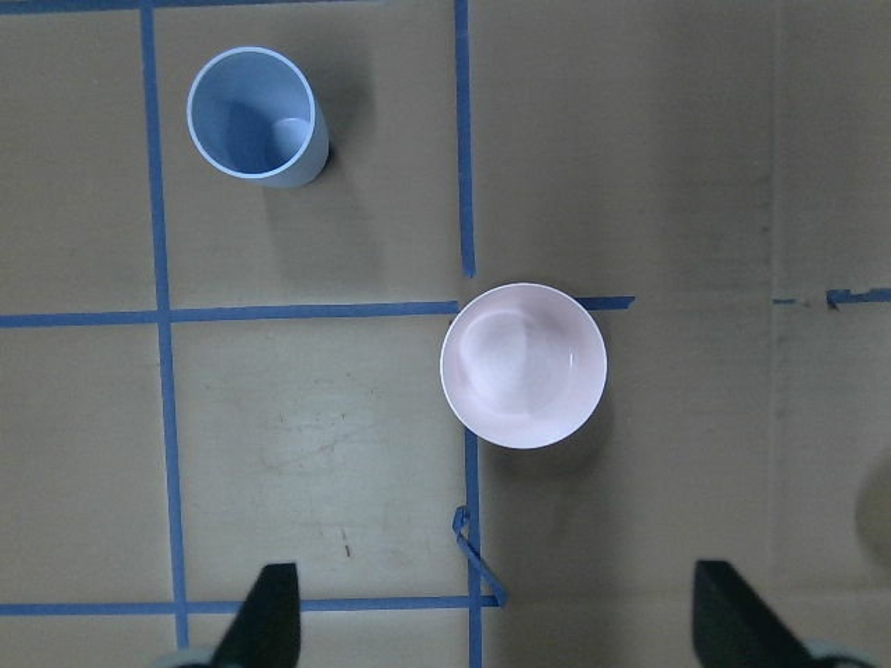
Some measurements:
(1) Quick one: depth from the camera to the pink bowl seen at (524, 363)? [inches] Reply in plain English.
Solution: The pink bowl seen at (524, 363) lies at roughly 20.0 inches from the camera.
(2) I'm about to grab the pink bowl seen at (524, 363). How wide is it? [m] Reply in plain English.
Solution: The physical width of the pink bowl seen at (524, 363) comes out to 0.121 meters.
